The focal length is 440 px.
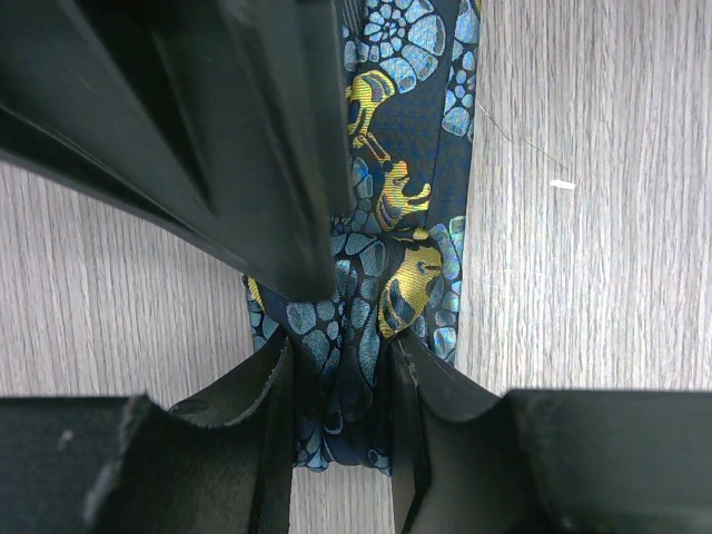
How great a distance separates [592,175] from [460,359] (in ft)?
0.27

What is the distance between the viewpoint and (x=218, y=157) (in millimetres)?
78

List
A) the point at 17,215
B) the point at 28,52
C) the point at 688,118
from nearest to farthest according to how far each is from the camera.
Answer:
the point at 28,52
the point at 688,118
the point at 17,215

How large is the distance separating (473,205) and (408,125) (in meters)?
0.04

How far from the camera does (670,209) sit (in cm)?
15.1

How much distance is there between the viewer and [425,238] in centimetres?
13.4

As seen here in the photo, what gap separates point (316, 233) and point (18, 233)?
156mm

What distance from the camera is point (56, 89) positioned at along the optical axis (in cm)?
7.1

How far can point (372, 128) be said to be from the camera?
131 millimetres

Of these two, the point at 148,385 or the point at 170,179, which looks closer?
the point at 170,179

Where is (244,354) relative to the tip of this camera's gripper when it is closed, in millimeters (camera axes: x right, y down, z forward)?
(-41, 15, 23)

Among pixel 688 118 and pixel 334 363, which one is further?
pixel 688 118

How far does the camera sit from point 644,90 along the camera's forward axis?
0.486ft

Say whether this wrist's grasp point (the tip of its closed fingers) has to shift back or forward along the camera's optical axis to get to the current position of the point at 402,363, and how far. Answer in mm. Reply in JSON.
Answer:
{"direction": "back", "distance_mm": 48}

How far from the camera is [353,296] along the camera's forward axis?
12.0 cm

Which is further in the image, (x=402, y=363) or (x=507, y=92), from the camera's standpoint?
(x=507, y=92)

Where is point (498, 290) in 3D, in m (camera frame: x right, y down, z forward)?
(0.052, 0.008, 0.160)

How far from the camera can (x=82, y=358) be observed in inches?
7.05

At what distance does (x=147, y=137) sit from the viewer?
0.07m

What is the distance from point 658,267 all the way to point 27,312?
246 mm

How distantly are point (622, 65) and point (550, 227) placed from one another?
59 mm

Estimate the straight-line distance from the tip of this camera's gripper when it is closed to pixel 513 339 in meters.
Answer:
0.06

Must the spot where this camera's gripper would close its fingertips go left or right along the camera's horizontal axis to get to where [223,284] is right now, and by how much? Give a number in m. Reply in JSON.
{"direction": "left", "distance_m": 0.049}

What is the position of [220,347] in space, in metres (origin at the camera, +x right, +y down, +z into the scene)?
(-0.054, 0.031, 0.173)

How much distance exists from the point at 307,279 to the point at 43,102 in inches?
2.30

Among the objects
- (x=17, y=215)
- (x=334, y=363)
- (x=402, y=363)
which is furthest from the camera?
(x=17, y=215)

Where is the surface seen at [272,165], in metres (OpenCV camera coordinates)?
(-0.015, -0.019, 0.078)
